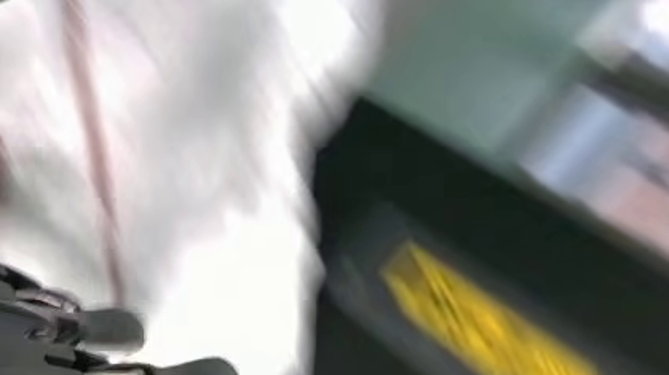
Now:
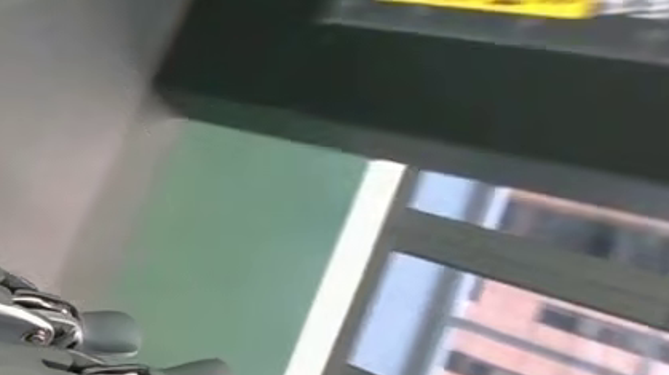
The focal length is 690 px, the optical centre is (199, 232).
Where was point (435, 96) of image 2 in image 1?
out of view
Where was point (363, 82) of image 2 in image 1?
out of view
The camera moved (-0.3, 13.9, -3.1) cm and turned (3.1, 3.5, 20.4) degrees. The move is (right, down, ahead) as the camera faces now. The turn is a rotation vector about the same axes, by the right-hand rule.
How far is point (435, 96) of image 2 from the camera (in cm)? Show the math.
In image 1: out of view, so can't triangulate
Depth: about 29.5 cm
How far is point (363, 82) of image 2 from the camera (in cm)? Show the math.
In image 1: out of view, so can't triangulate
Depth: about 31.4 cm
